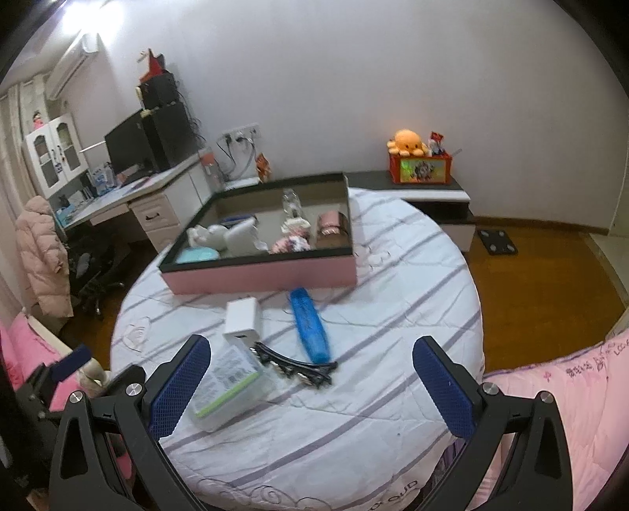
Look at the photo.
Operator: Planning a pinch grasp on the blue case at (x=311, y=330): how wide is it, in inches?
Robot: about 1 inch
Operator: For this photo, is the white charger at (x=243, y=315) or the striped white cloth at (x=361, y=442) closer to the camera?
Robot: the striped white cloth
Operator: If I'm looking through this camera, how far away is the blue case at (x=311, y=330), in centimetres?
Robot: about 24 centimetres
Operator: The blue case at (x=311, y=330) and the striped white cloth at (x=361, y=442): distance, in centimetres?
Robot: about 12 centimetres
